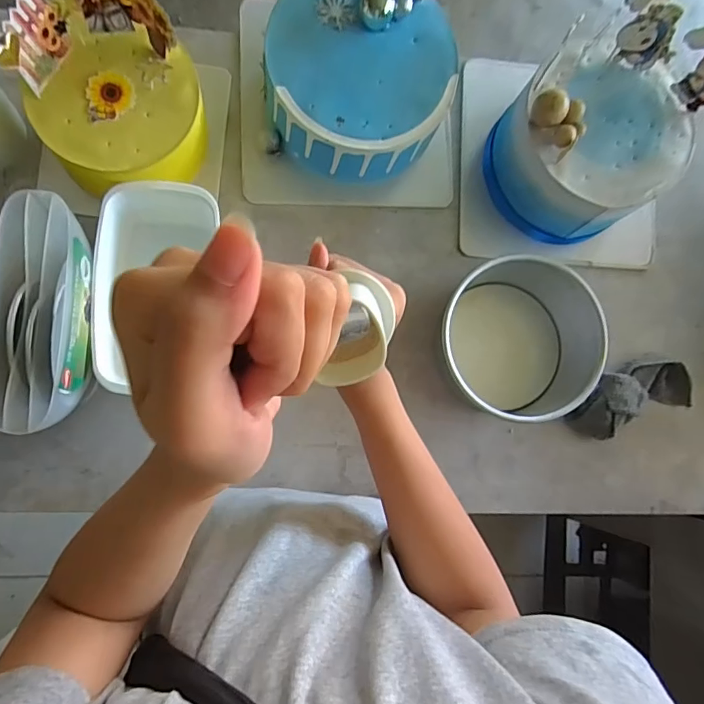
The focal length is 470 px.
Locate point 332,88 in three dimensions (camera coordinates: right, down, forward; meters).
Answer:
(-0.024, -0.287, 0.549)

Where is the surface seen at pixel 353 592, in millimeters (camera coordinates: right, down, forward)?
(0, 154, 290)

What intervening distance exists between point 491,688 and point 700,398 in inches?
23.07

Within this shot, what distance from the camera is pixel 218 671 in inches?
8.98

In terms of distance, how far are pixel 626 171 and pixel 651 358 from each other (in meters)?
0.231

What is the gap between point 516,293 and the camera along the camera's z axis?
61.9cm

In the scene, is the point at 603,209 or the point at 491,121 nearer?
the point at 603,209

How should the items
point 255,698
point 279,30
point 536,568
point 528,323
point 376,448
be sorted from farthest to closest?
point 536,568, point 528,323, point 279,30, point 376,448, point 255,698

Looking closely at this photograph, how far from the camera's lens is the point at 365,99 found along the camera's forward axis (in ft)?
1.821

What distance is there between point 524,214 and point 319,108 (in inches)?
11.06

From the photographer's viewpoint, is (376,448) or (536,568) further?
(536,568)

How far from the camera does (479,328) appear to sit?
0.622 meters

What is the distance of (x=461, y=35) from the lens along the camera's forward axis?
147.6 centimetres

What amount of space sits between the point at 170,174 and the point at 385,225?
0.267 meters

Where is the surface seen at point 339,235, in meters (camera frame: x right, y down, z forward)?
(-0.019, -0.144, 0.615)

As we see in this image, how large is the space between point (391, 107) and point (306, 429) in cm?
37.9

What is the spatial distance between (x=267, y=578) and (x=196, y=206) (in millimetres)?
439

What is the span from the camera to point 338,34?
0.558 m

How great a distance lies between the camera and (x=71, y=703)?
0.670ft

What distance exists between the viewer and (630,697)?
0.231 m

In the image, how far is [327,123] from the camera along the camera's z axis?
0.541m

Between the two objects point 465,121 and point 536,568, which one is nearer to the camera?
point 465,121

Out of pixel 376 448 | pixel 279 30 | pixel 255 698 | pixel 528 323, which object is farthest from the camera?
pixel 528 323
